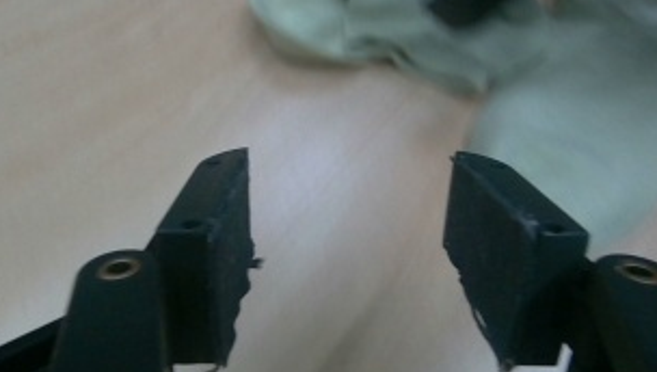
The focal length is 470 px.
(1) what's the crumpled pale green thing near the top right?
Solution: it looks like a piece of cloth.
(2) Which of these two is further from the camera: the surface at 76,293, the surface at 642,61?
Solution: surface at 642,61
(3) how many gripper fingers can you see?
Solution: two
(4) Which is the far one, the spot near 595,117 or the surface at 63,5?
Solution: surface at 63,5
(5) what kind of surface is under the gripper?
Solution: a light wood-look surface
(6) depth from camera for the surface at 418,91
Give it in inches.
Solution: 8.3
(7) Which is the closer of the two, the surface at 305,59 or the surface at 403,238?
Solution: surface at 403,238
